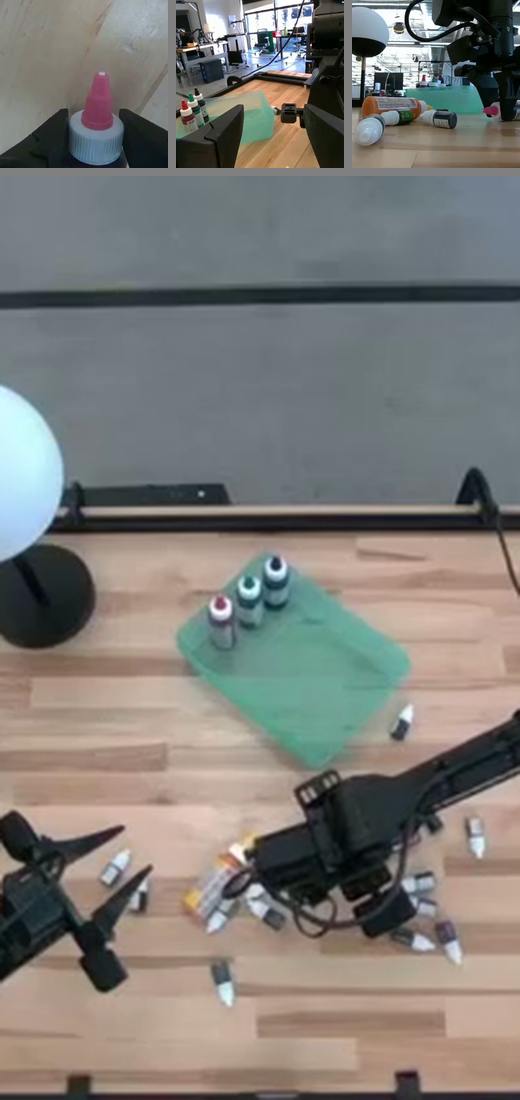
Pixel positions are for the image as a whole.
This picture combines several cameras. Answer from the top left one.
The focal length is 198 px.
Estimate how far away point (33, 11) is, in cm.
9.4
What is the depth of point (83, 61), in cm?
10.3
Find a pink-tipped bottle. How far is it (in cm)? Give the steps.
Position in the image: (96, 108)
Endpoints: (69, 129), (122, 134)
Apparent span = √((122 - 69)² + (134 - 129)²) = 53 px
Real span ≈ 2.4 cm
Depth = focal length · real span / apparent span = 198 · 2.4 / 53 = 9.0 cm
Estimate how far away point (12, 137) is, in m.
0.12
